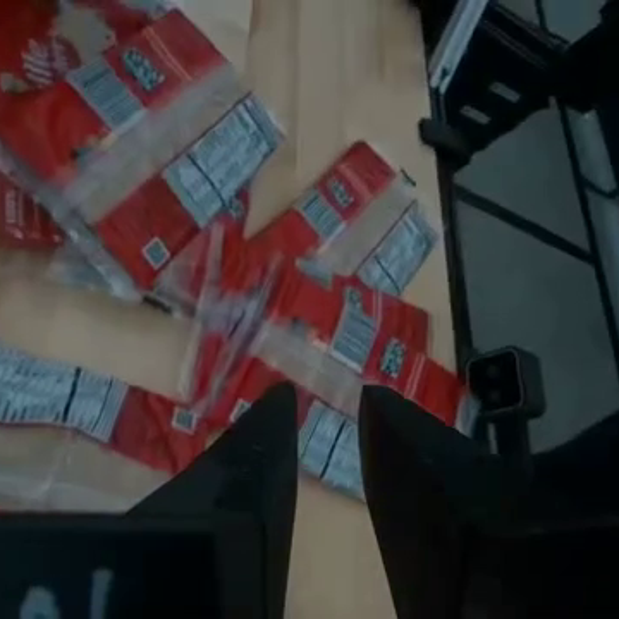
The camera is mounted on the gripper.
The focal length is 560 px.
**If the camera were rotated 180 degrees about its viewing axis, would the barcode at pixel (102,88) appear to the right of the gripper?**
yes

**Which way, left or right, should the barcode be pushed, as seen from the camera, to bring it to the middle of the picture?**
right

